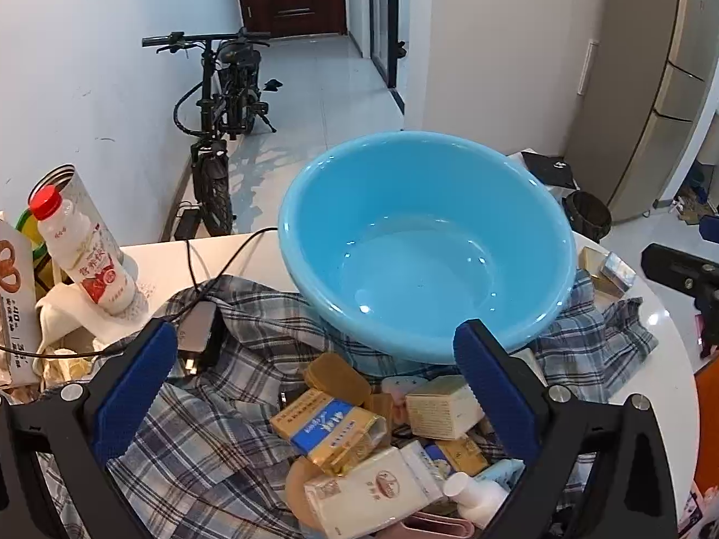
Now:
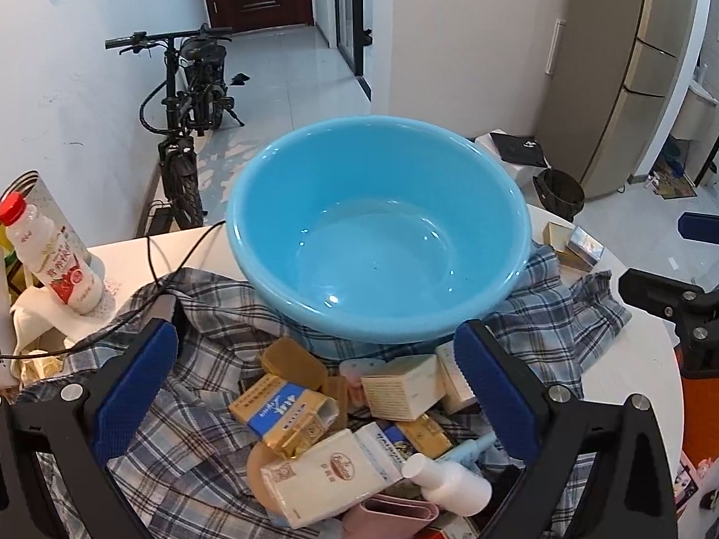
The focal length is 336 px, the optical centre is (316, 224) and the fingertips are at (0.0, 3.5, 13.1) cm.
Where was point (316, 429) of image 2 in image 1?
[365, 447]
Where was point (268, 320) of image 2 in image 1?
[312, 333]
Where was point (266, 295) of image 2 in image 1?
[316, 306]
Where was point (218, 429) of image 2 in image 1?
[256, 442]
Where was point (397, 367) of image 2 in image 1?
[441, 386]
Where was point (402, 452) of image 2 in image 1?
[442, 471]
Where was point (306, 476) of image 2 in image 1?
[352, 493]
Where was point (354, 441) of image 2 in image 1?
[399, 459]
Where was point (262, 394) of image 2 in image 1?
[307, 409]
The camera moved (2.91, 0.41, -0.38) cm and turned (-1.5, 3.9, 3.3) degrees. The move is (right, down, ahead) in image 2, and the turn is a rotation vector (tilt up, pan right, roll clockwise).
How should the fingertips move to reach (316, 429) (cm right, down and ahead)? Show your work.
Match in image 1: (365, 447)
Lens distortion: too large to triangulate
Estimated depth ≈ 20.7 cm
Right of the camera ≈ 0.0 cm
Down from the camera ≈ 14.6 cm
From the fingertips = (right, down, depth) − fingertips = (0.0, 14.6, 20.7) − (0.0, 3.5, 13.1) = (0.0, 11.1, 7.6) cm
Between the fingers? no
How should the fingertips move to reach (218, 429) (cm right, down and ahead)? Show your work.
Match in image 1: (256, 442)
Lens distortion: too large to triangulate
Estimated depth ≈ 25.2 cm
Right of the camera ≈ -8.8 cm
Down from the camera ≈ 18.4 cm
From the fingertips = (right, down, depth) − fingertips = (-8.8, 18.4, 25.2) − (0.0, 3.5, 13.1) = (-8.8, 14.9, 12.1) cm
Between the fingers? no
